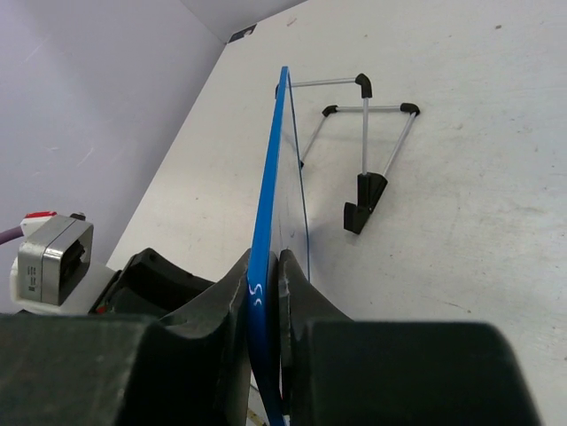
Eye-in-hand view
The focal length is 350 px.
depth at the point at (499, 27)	398 mm.
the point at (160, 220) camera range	733 mm.
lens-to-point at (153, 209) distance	782 mm.
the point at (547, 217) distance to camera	282 mm.
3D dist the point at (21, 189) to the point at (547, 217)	888 mm.
